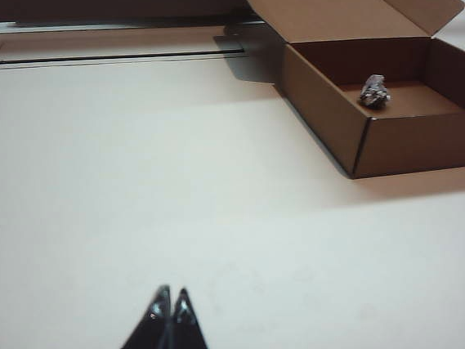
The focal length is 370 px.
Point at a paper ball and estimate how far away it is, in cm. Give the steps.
Position in the image: (373, 91)
Opposite edges: (369, 107), (384, 76)
Span in pixels = √((384 - 369)² + (107 - 76)²) = 34 px
True span ≈ 4.1 cm
Depth = focal length · true span / span in pixels = 370 · 4.1 / 34 = 44.6 cm
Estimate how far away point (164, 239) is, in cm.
27.7
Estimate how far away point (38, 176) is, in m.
0.34
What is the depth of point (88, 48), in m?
0.59
